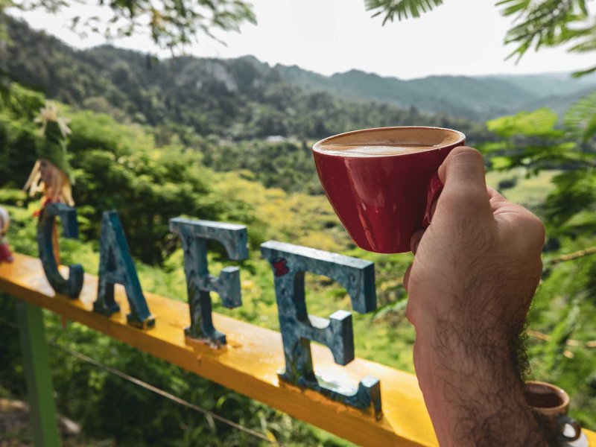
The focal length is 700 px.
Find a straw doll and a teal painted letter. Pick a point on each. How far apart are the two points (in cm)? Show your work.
Straw doll: pixel (51, 165), depth ≈ 139.7 cm
Teal painted letter: pixel (118, 275), depth ≈ 121.9 cm
Gap across the image ≈ 27.4 cm
Depth gap = 139.7 - 121.9 = 17.8 cm
Straight-line distance = sqrt(gap across the image^2 + depth gap^2) = sqrt(27.4^2 + 17.8^2) = 32.7 cm
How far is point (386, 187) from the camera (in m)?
0.66
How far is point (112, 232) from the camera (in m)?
1.22
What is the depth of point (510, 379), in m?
0.63
